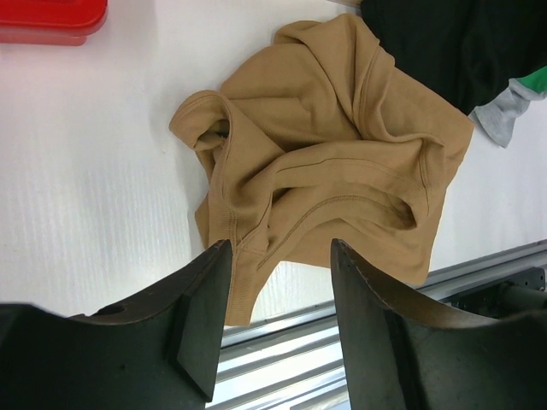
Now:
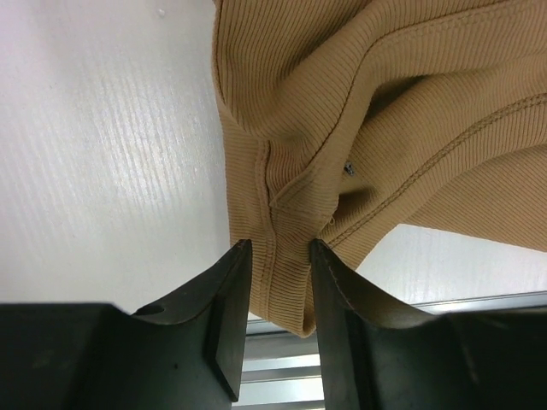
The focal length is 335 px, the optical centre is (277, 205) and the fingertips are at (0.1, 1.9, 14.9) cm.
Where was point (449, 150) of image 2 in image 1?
[303, 220]
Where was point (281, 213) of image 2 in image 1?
[242, 250]
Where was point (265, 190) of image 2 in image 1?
[235, 239]
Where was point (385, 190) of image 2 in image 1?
[279, 237]
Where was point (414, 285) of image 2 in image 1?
[292, 298]
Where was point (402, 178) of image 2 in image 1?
[286, 232]
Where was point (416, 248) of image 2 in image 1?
[290, 275]
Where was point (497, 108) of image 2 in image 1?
[318, 202]
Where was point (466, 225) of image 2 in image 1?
[312, 259]
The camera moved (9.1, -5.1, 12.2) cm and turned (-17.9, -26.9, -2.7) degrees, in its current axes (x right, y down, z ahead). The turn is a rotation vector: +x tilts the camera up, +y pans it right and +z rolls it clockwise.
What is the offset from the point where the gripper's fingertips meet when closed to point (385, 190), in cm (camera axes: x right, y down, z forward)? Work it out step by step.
Same point in image 1: (279, 237)
Lens distortion: small
With the camera's turn undone = (279, 237) rotated by (17.9, 26.9, 2.7) degrees = (454, 131)
Disparity in x = 454 - 385 = 69 px
Pixels from centre = 454 - 277 = 177 px
Depth = (focal length · move right - pixels from centre · move ahead) / disparity = (335 · 9.1 - 177 · 12.2) / 69 = (3048.5 - 2159.4) / 69 = 889.1 / 69 = 12.9 cm
Right of the camera = (x - centre x) · depth / focal length = (385 - 277) · 12.9 / 335 = 4.2 cm
Down from the camera = (y - centre y) · depth / focal length = (190 - 205) · 12.9 / 335 = -0.6 cm
From the fingertips = (right, down, depth) - fingertips = (4.2, -0.6, 12.9) - (0.1, 1.9, 14.9) = (4.1, -2.5, -2.0) cm
Is that point where the fingertips would close? no
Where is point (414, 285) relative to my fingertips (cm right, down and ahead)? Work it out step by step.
Same point in image 1: (292, 298)
Lens distortion: small
With the camera's turn undone = (292, 298) rotated by (17.9, 26.9, 2.7) degrees = (461, 199)
Disparity in y = 199 - 285 = -86 px
Pixels from centre = 199 - 205 = -6 px
Depth = (focal length · move down - pixels from centre · move ahead) / disparity = (335 · (-5.1) - (-6) · 12.2) / (-86) = (-1708.5 - (-73.2)) / (-86) = -1635.3 / (-86) = 19.0 cm
Right of the camera = (x - centre x) · depth / focal length = (414 - 277) · 19.0 / 335 = 7.8 cm
Down from the camera = (y - centre y) · depth / focal length = (285 - 205) · 19.0 / 335 = 4.5 cm
From the fingertips = (right, down, depth) - fingertips = (7.8, 4.5, 19.0) - (0.1, 1.9, 14.9) = (7.7, 2.6, 4.1) cm
Is that point where the fingertips would close? no
